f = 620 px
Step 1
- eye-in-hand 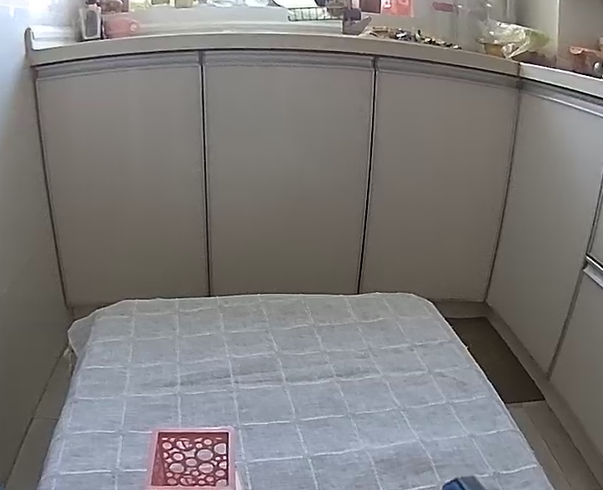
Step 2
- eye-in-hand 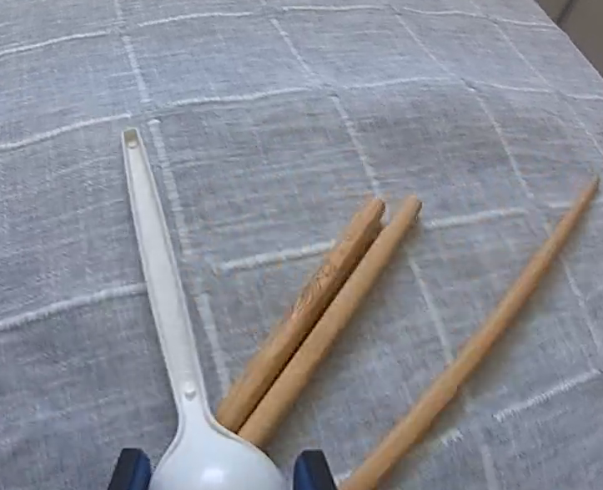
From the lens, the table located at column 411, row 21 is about 22.6 centimetres away.
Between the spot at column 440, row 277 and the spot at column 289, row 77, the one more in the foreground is the spot at column 440, row 277.
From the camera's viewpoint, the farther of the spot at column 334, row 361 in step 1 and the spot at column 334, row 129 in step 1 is the spot at column 334, row 129 in step 1.
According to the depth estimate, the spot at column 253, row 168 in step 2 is 15.4 centimetres from the camera.
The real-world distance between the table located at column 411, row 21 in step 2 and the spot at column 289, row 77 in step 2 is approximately 8.5 centimetres.
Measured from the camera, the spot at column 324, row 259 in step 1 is 131.3 centimetres away.
